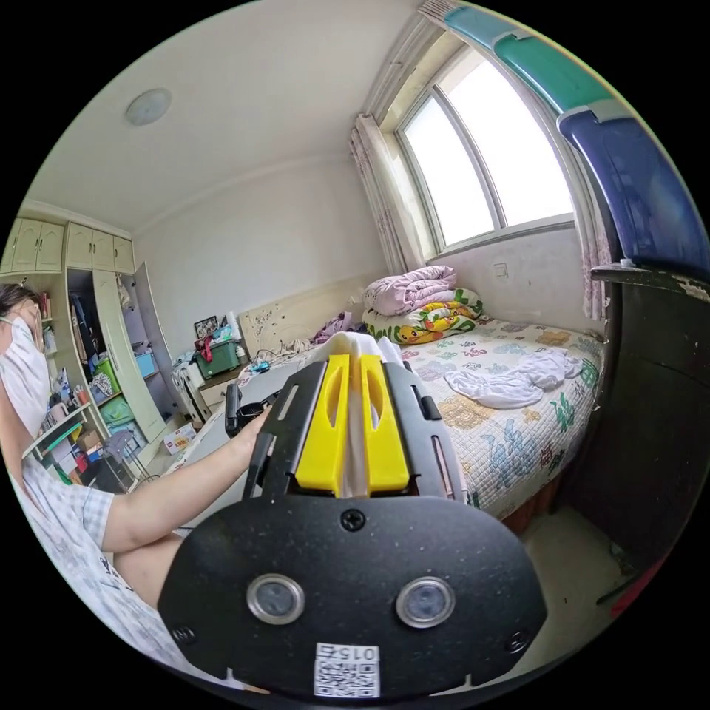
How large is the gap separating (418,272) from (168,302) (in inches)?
123.28

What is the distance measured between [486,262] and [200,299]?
3185mm

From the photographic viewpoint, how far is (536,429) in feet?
1.35

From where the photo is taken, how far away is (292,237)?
7.893 feet

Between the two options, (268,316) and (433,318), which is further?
(268,316)

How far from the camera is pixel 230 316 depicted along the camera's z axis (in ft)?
7.81

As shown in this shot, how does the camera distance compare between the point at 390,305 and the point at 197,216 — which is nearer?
the point at 390,305

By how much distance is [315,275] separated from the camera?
8.462 feet

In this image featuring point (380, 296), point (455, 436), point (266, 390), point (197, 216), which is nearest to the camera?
point (455, 436)

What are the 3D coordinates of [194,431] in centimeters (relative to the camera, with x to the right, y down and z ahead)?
(-177.9, 80.1, 184.6)

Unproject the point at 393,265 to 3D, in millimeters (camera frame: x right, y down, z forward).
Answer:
(468, -1118, 2328)

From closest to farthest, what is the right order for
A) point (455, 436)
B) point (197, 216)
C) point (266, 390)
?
point (455, 436) < point (266, 390) < point (197, 216)

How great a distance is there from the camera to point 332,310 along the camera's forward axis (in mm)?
2690

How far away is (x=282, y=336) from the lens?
256.9 cm

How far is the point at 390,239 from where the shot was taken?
2.15 metres

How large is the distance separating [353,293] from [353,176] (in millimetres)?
1781

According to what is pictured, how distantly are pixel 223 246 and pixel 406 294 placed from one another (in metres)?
2.50

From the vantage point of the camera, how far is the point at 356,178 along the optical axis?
2.35 m

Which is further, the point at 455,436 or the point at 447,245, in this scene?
the point at 447,245

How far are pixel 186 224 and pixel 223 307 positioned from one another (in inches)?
56.47

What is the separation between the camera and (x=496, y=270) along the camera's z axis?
118.4 cm

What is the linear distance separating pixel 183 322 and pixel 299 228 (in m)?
2.01

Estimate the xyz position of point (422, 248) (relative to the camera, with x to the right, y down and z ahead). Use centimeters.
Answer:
(69.3, -112.6, 189.4)
